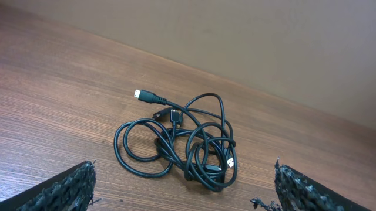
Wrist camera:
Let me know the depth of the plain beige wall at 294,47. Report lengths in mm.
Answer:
558
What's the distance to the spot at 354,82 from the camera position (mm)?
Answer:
612
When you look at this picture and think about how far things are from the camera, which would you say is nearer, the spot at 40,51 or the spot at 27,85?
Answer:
spot at 27,85
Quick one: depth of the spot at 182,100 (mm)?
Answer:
430
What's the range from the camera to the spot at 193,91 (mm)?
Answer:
481
